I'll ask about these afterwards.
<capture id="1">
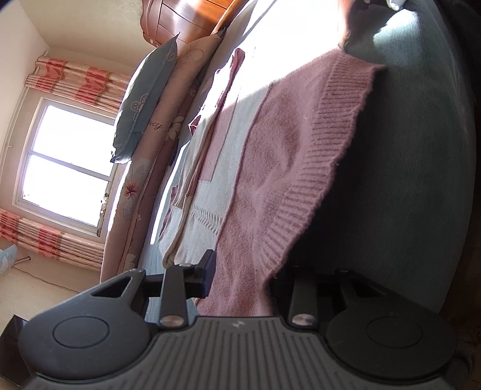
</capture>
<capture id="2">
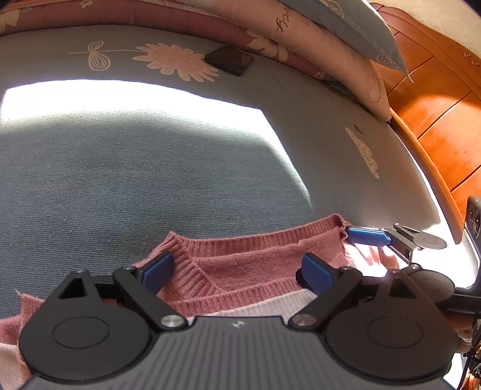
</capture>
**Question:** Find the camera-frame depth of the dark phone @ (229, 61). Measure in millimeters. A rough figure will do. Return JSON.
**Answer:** {"estimate_mm": 369}

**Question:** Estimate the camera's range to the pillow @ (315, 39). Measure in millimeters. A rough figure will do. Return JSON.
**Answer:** {"estimate_mm": 431}

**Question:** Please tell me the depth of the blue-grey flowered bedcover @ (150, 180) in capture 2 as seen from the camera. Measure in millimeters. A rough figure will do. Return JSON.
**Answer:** {"estimate_mm": 172}

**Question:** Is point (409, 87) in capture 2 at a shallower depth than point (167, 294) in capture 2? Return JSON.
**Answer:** {"estimate": false}

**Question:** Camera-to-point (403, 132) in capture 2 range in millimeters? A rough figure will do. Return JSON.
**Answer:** {"estimate_mm": 701}

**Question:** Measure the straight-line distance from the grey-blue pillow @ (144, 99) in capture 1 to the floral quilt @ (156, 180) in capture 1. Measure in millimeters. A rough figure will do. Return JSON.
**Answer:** {"estimate_mm": 395}

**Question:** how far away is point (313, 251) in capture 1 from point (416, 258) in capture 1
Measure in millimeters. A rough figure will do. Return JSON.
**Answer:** {"estimate_mm": 67}

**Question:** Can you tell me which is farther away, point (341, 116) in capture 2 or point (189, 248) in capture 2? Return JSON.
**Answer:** {"estimate": "point (341, 116) in capture 2"}

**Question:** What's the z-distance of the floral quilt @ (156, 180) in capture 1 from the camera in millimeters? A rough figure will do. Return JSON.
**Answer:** {"estimate_mm": 1018}

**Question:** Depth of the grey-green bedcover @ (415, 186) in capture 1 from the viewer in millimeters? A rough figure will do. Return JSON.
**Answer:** {"estimate_mm": 85}

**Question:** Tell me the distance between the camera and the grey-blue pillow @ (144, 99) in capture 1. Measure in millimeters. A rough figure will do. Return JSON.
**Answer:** {"estimate_mm": 896}

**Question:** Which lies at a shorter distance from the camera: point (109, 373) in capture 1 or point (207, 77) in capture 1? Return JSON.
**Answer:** {"estimate": "point (109, 373) in capture 1"}

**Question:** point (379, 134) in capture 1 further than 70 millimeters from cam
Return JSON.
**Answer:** {"estimate": true}

